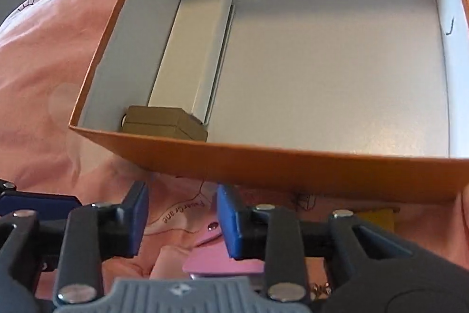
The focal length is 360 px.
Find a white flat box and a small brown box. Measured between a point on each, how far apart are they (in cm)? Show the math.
White flat box: at (194, 51), depth ≈ 37.3 cm
Small brown box: at (166, 121), depth ≈ 31.5 cm
Gap in the image plane ≈ 7.6 cm
Depth gap = 37.3 − 31.5 = 5.8 cm
Total distance = √(gap in the image plane² + depth gap²) = √(7.6² + 5.8²) = 9.6 cm
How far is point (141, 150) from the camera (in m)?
0.280
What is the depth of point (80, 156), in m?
0.362
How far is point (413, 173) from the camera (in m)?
0.171
